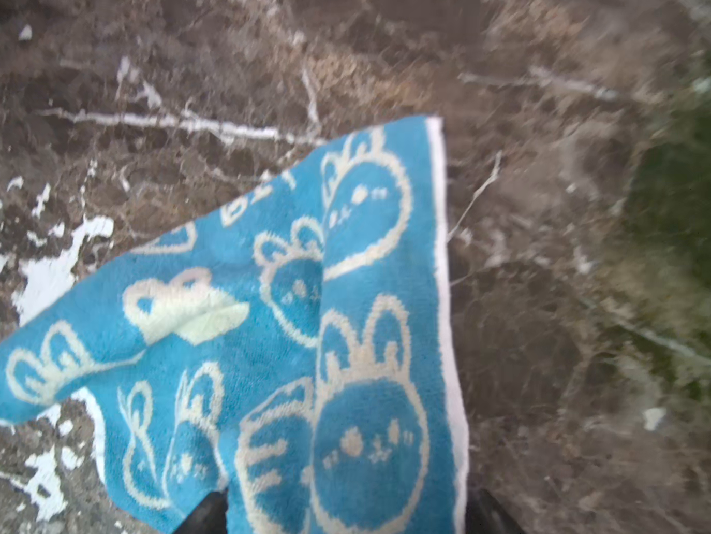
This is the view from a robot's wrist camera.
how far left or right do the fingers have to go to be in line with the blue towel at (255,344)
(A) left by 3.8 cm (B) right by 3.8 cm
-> A
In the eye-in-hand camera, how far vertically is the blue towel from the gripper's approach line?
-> Up by 0.4 cm
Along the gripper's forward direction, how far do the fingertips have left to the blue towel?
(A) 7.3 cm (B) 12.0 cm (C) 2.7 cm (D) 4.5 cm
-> A
